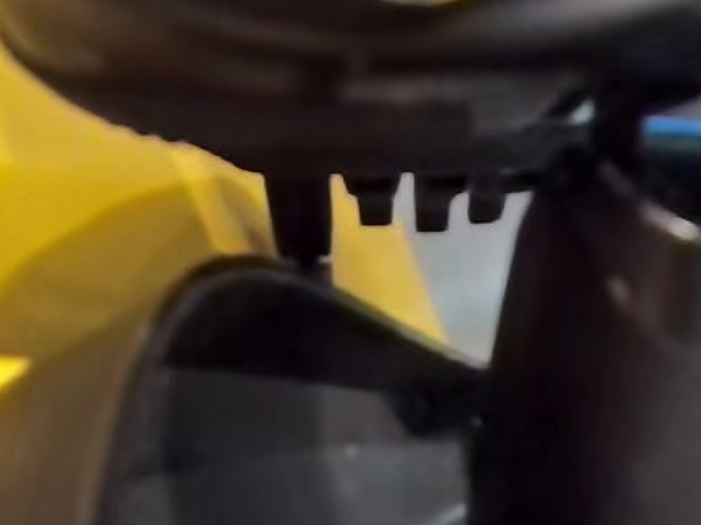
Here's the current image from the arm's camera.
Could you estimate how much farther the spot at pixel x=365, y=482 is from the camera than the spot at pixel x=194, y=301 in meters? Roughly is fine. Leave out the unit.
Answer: 0.06
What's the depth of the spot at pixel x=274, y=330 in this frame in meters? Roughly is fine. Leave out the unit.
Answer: 0.10
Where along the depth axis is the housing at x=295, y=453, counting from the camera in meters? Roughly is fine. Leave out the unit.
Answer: 0.12
